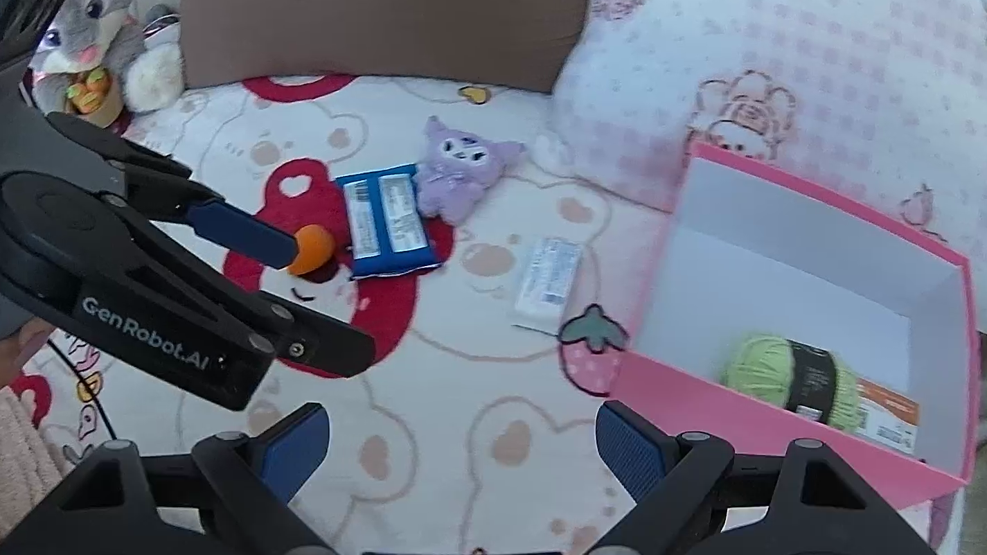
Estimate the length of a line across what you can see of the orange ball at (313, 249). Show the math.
Actual size ≈ 4.7 cm
Opposite edges: (309, 273), (319, 225)
Apparent size = √((319 − 309)² + (273 − 225)²) = 49 px
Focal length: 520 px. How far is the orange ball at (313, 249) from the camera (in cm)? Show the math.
Depth = focal length × actual size / apparent size = 520 × 4.7 / 49 = 49.9 cm
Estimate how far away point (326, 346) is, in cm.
17.0
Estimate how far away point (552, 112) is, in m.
0.516
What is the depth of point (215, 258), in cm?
51.0
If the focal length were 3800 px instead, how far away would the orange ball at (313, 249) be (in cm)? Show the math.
Depth = focal length × actual size / apparent size = 3800 × 4.7 / 49 = 364.5 cm
